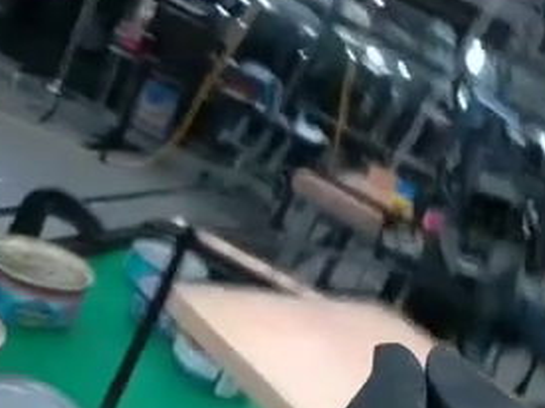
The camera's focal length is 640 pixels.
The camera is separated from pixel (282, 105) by 4.4 m.
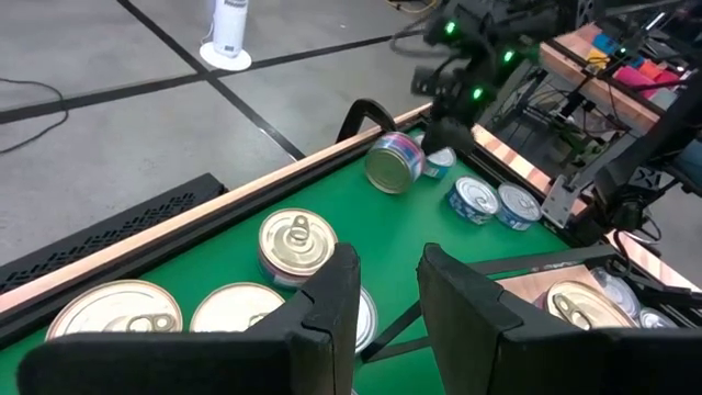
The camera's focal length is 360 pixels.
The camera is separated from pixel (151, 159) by 1.5 m.
